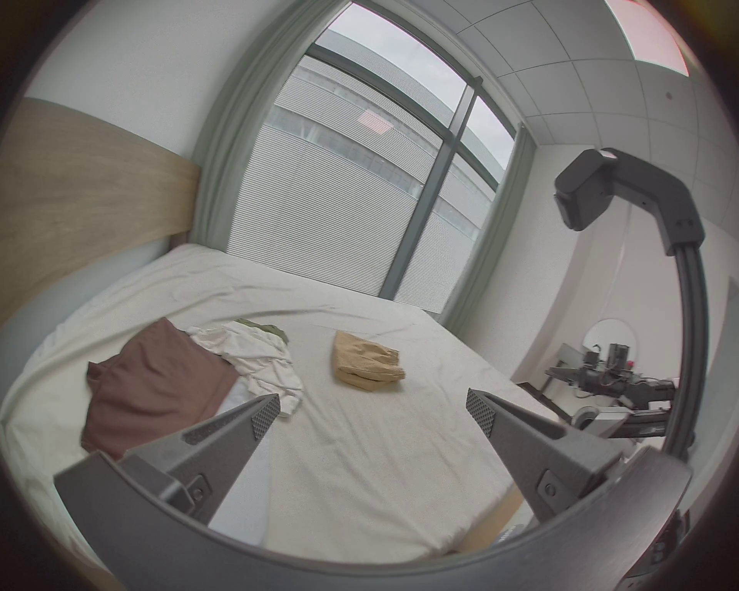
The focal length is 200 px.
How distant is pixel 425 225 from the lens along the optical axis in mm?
1629

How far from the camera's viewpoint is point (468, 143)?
60.98 inches

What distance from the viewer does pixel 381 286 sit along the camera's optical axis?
183.8 cm

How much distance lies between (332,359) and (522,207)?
2.562m

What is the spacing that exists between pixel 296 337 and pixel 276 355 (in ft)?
0.630

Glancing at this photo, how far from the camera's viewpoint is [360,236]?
1579mm

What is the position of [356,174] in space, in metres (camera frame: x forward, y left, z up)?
(1.369, 0.090, 0.914)

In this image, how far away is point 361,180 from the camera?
140.1 cm

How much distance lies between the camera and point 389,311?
4.568ft

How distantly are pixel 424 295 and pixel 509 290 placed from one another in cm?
95.2

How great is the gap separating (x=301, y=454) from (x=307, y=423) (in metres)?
0.080

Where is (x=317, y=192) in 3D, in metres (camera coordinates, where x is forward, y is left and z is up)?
(1.315, 0.365, 0.741)

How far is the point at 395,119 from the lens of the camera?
127.2cm

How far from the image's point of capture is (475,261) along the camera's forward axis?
6.152 feet

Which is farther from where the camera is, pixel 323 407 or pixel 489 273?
pixel 489 273

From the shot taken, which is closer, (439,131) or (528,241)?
(439,131)

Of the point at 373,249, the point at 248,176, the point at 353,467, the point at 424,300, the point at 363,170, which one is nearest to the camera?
the point at 353,467

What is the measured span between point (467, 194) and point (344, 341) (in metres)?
1.895

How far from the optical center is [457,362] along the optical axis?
1.005 meters

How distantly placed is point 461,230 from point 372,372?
1.804m

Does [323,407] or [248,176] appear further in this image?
[248,176]

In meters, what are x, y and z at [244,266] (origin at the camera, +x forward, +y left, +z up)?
(1.036, 0.720, 0.168)

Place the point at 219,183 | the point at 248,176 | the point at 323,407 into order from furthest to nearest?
the point at 248,176, the point at 219,183, the point at 323,407
